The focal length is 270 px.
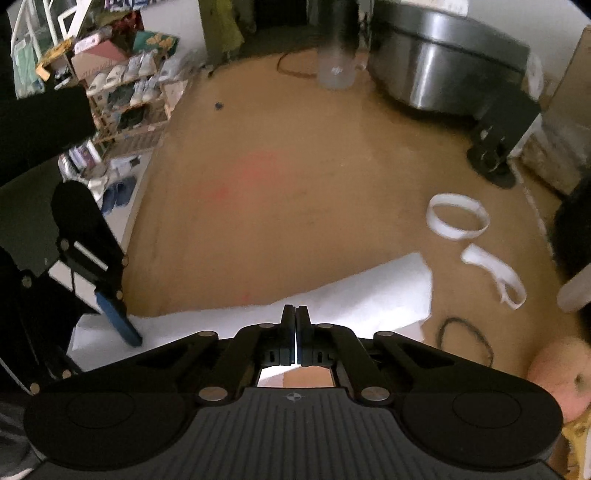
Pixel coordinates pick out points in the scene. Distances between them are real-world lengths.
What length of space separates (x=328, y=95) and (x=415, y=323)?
1.362ft

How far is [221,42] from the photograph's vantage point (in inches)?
68.02

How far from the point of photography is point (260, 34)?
3060mm

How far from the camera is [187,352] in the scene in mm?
69

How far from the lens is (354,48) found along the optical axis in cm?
39.5

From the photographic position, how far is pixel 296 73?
1.699 ft

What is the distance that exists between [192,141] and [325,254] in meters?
0.28

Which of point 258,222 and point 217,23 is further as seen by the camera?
point 217,23

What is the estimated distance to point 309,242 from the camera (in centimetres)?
26.4

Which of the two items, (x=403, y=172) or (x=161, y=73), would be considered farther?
(x=161, y=73)

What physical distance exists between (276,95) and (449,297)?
43.9 centimetres

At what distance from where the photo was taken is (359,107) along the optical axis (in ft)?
1.37

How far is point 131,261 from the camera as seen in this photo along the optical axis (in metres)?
0.26

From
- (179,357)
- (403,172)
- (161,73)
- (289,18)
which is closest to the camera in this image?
(179,357)

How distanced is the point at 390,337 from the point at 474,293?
0.660 ft

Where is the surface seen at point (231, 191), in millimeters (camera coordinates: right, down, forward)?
(-70, -66, 310)

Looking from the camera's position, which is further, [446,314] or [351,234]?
[351,234]

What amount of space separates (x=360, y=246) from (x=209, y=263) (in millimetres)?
145

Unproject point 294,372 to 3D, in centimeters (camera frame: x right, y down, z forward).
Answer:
(0.2, 9.6, 19.7)

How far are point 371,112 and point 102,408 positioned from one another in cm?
48.3

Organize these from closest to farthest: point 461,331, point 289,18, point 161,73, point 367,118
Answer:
point 461,331
point 367,118
point 161,73
point 289,18

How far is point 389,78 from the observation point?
0.37 meters

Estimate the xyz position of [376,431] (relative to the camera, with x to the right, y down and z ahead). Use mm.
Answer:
(16, 35, 43)
